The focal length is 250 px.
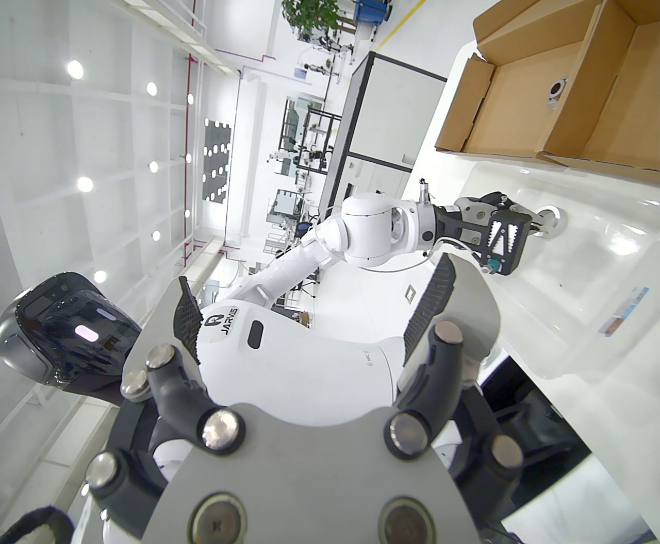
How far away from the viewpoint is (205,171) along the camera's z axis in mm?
6026

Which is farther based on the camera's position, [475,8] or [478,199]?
[475,8]

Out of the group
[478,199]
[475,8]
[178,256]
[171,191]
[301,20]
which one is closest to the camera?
[478,199]

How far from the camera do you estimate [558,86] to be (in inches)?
13.87

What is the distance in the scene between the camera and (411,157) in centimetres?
104.0

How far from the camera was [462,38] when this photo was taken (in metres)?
1.78

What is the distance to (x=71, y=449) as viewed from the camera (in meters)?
3.20

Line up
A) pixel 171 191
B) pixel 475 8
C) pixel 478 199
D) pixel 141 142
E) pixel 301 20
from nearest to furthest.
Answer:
1. pixel 478 199
2. pixel 475 8
3. pixel 301 20
4. pixel 141 142
5. pixel 171 191

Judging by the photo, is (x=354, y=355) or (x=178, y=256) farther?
(x=178, y=256)

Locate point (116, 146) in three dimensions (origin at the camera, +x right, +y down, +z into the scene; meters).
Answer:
(-3.203, -1.910, 3.860)

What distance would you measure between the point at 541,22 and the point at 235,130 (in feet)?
20.71

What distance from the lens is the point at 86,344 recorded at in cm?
40.4

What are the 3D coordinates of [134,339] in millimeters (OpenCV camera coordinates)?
(-353, 145, 476)

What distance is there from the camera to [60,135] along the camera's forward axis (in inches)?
117.09

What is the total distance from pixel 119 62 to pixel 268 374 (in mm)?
5309

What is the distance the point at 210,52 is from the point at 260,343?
241.13 inches

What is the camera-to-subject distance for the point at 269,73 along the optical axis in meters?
5.12

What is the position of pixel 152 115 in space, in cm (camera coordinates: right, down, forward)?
(-300.7, -277.0, 443.2)

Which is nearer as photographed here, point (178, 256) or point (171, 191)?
point (171, 191)

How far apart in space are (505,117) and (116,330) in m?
0.88

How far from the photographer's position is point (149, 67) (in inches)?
159.84

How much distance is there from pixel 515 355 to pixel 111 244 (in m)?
5.38

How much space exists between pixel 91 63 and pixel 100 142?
1041 mm
